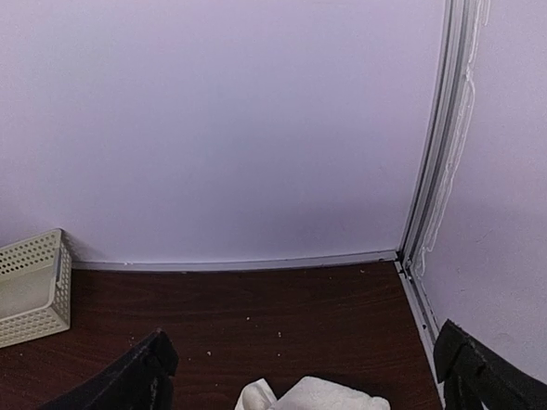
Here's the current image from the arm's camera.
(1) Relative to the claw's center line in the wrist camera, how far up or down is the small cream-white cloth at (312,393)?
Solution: 0.30 meters down
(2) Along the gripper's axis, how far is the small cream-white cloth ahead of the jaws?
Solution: 0.15 meters
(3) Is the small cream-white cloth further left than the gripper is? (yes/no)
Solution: no
